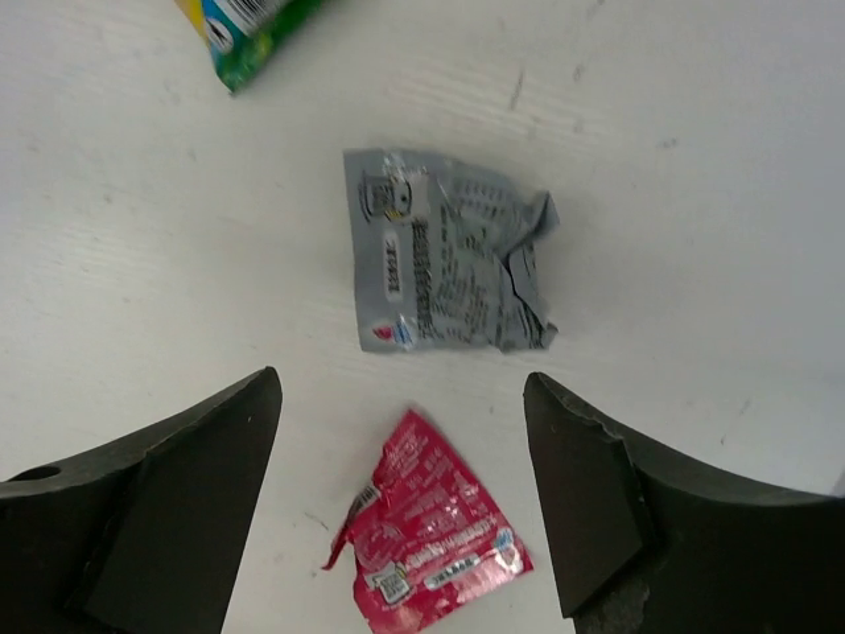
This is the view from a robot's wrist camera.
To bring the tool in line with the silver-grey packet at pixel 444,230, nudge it right.
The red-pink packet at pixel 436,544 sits 14.3 centimeters from the gripper's fingertips.
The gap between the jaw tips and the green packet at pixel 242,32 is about 14.6 centimeters.
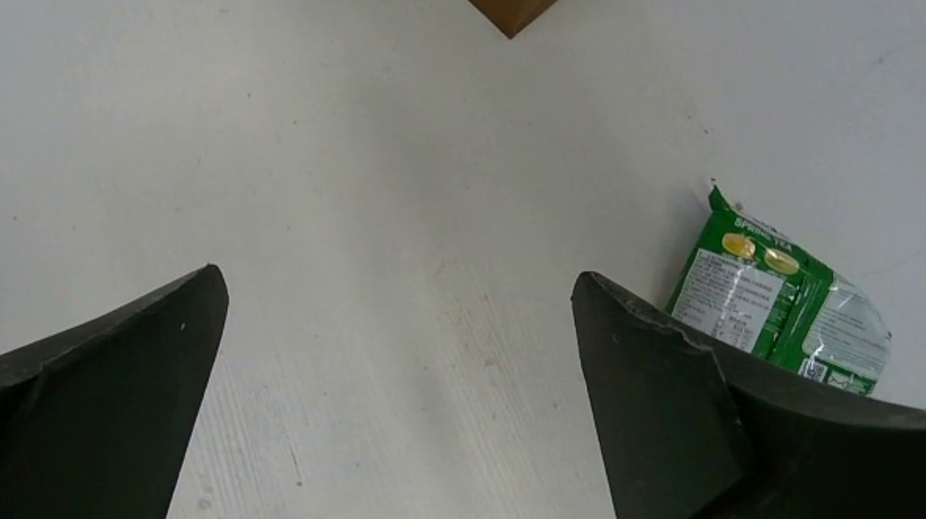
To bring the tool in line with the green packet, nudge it right.
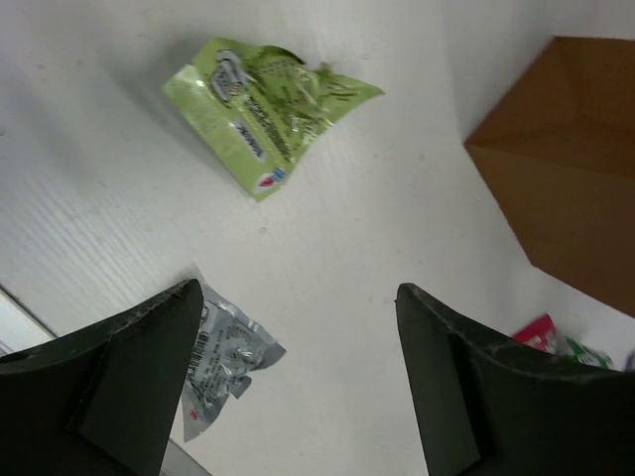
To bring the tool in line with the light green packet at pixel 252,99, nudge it left.
